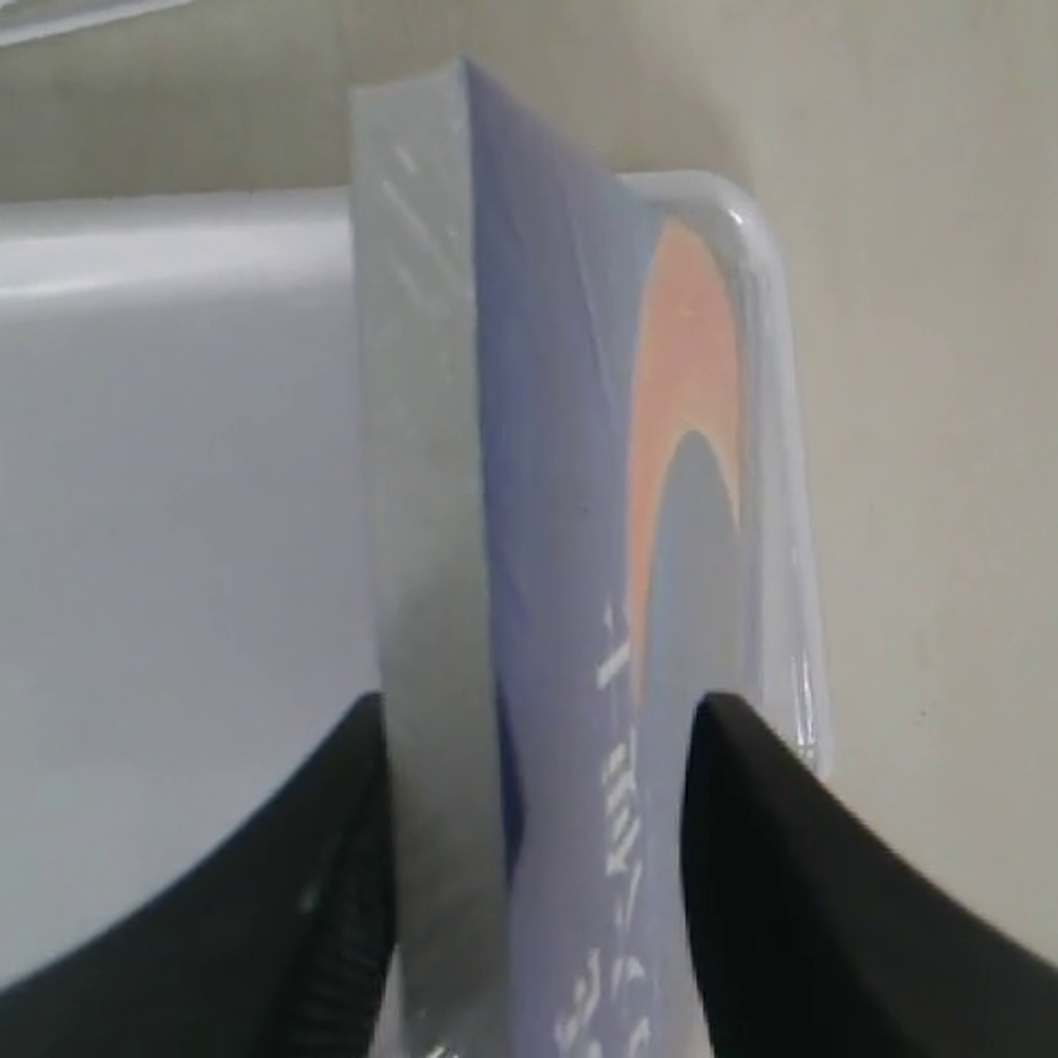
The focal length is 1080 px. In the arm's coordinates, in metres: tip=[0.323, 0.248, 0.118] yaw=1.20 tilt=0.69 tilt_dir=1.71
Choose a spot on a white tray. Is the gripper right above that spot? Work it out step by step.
White tray: pixel (126, 441)
Spot straight below the gripper: (189, 614)
Error right in the image ~ -0.012 m
Error up in the image ~ 0.034 m
Image right, in the arm's axes = (cos(yaw), sin(yaw)) = (cos(1.20), sin(1.20)) = (0.362, 0.932)
Image up, in the arm's axes = (-sin(yaw), cos(yaw)) = (-0.932, 0.362)
Move = error right * image right + error up * image up = -0.012 * (0.362, 0.932) + 0.034 * (-0.932, 0.362) = (-0.036, 0.001) m
Target = tip + move = (0.323, 0.248) + (-0.036, 0.001) = (0.287, 0.249) m
Length of the move = sqrt((-0.036)**2 + 0.001**2) = 0.036 m
Lined up (within 0.02 m)? 0.036 >= 0.02, so no
